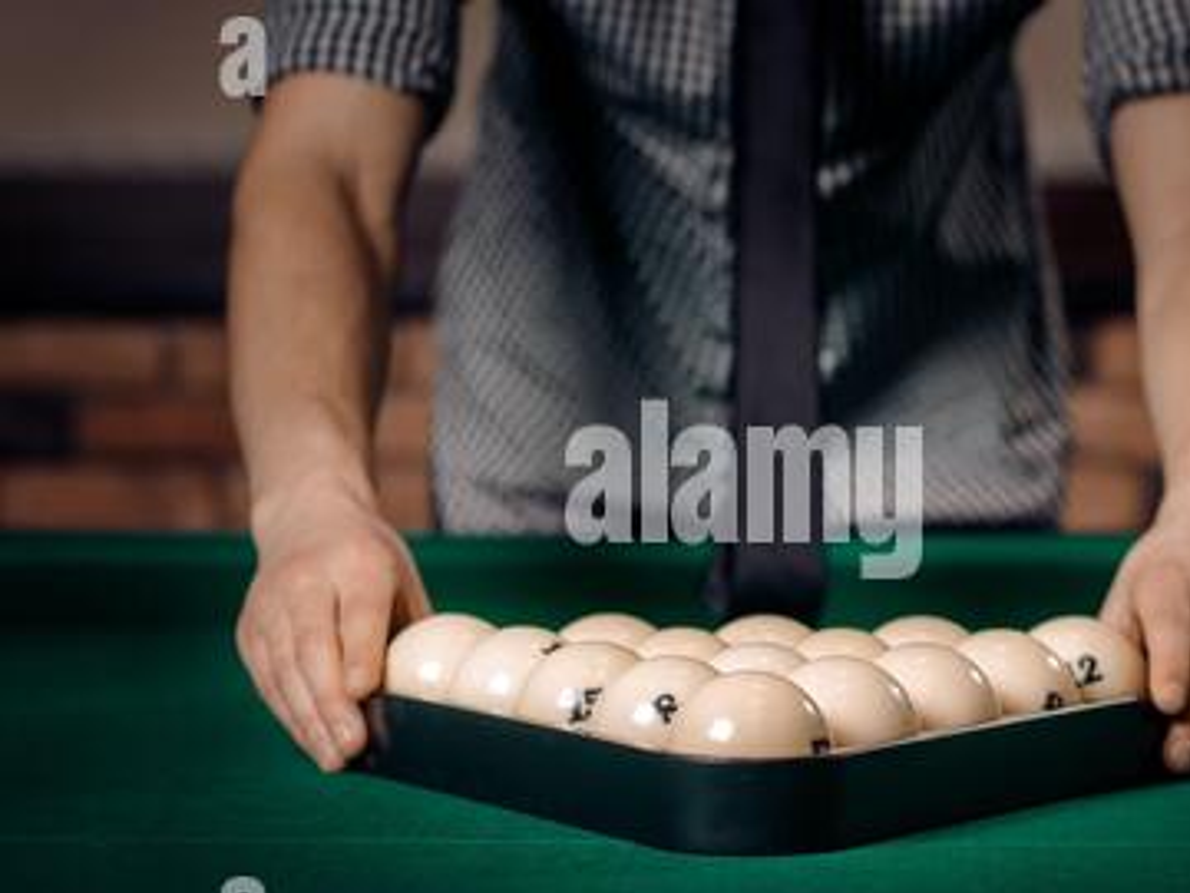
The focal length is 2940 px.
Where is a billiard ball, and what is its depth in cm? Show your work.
Position in the image: (748, 719)
Edges: (672, 719), (824, 719)
Size in the image = 824 - 672 = 152 px
Real size ≈ 6.7 cm
Distance = focal length · real size / size in the image = 2940 · 6.7 / 152 = 129.6 cm
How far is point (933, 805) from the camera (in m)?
1.32
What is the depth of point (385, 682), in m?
1.46
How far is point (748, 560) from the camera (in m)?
1.70
